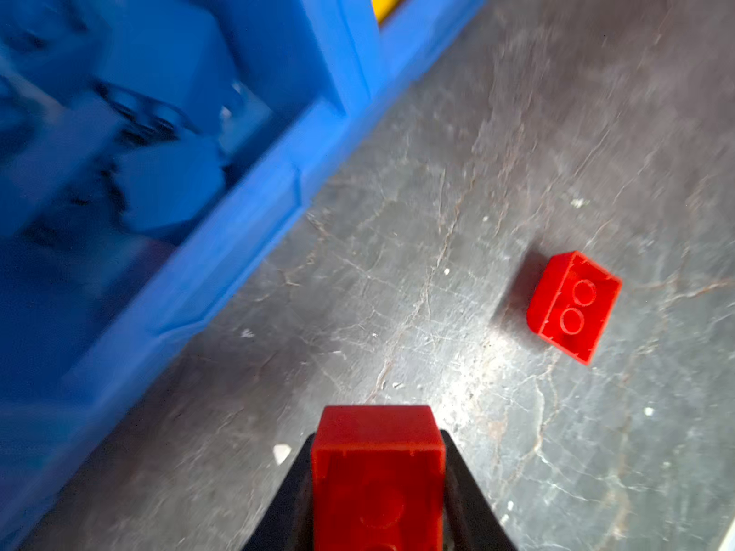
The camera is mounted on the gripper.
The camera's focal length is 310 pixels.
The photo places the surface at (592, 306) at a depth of 0.16 m.
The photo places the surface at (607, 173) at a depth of 0.19 m.
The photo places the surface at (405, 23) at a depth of 0.12 m.
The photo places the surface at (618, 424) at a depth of 0.18 m.
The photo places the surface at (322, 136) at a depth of 0.12 m.
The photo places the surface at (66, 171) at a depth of 0.13 m.
